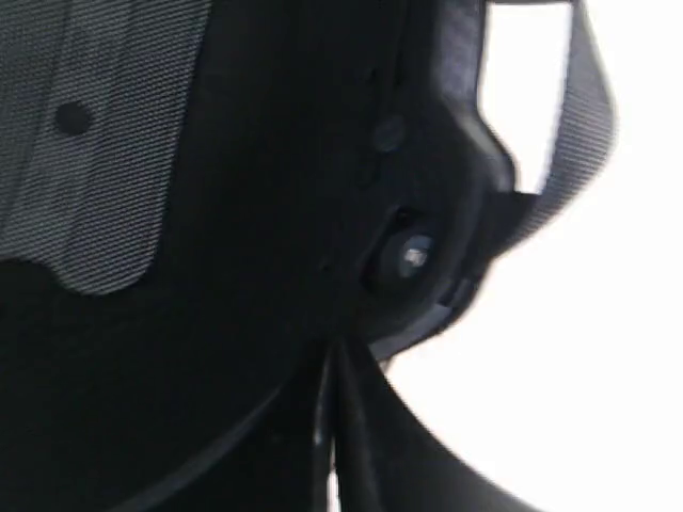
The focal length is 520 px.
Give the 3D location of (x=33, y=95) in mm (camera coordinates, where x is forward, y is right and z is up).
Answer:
(208, -120, 55)

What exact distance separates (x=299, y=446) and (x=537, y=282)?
23.1 cm

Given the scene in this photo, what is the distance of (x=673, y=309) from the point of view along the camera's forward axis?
0.981ft

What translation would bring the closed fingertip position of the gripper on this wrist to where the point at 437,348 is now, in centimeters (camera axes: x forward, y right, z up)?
(14.2, 4.9, -2.4)

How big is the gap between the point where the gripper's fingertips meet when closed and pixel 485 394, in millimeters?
173

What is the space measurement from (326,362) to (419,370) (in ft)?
0.553

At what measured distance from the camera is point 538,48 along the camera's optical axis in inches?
10.85

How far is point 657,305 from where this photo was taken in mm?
296

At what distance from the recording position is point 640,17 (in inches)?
11.52

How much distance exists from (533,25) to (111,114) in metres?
0.210

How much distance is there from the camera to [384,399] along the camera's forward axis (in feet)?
0.290

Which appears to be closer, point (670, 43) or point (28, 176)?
point (28, 176)

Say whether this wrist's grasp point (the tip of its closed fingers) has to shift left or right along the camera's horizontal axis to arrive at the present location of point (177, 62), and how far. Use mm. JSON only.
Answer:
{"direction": "left", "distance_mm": 67}

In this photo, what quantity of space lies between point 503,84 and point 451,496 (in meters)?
0.246

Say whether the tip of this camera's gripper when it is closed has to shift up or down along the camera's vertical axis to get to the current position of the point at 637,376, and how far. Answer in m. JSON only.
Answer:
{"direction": "down", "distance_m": 0.046}

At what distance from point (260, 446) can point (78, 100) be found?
0.186 meters

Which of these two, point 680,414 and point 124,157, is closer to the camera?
point 124,157

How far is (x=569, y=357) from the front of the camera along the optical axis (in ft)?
0.922

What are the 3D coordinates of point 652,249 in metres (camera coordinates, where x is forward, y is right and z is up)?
(0.295, 0.174, -0.008)

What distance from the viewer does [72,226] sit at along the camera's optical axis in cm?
21.3

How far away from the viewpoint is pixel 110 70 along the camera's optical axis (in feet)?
0.703

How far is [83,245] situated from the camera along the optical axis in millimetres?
214

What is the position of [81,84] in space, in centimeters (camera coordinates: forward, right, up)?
(21.2, -10.3, 6.0)

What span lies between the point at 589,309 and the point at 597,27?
0.499ft
